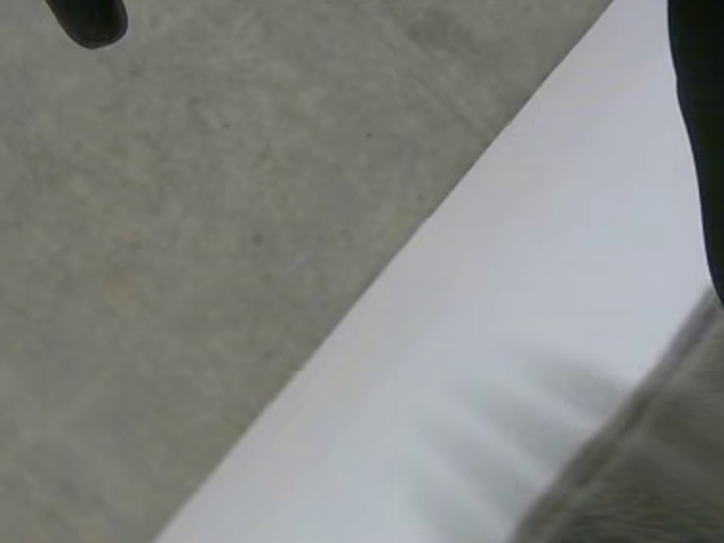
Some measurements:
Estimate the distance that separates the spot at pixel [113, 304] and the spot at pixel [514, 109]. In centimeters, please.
38.3 centimetres
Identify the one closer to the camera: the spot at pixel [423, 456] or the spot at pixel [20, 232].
the spot at pixel [423, 456]
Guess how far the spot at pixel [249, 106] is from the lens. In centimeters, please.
61.1 centimetres
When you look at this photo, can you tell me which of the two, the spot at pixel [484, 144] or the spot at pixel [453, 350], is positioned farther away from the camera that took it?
the spot at pixel [484, 144]
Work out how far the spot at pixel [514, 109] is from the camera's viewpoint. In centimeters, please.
67.0 centimetres
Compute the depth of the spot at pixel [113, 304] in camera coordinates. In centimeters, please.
60.4 centimetres
